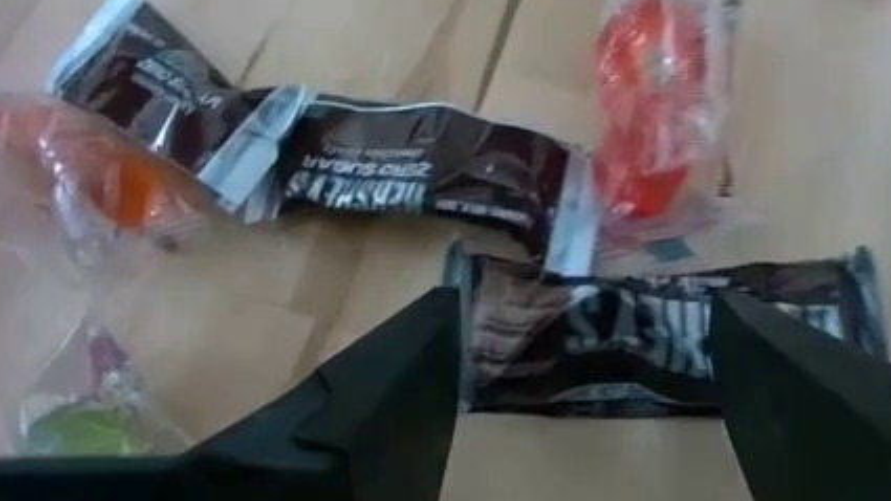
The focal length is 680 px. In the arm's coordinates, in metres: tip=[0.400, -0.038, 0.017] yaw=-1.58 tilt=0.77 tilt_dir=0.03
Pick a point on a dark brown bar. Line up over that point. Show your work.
Dark brown bar: pixel (657, 330)
Going straight down, the gripper lands at: (586, 330)
Offset right in the image: about 0.012 m
Offset up in the image: about 0.001 m
Image right, in the arm's axes = (cos(yaw), sin(yaw)) = (cos(-1.58), sin(-1.58)) = (-0.009, -1.000)
Image up, in the arm's axes = (-sin(yaw), cos(yaw)) = (1.000, -0.009)
Move = offset right * image right + offset up * image up = 0.012 * (-0.009, -1.000) + 0.001 * (1.000, -0.009) = (0.001, -0.012) m
Goal = tip + move = (0.400, -0.038) + (0.001, -0.012) = (0.401, -0.050) m
Distance to move = sqrt(0.001^2 + (-0.012)^2) = 0.012 m
Lined up to begin with (within 0.02 m)? 0.012 < 0.02, so yes
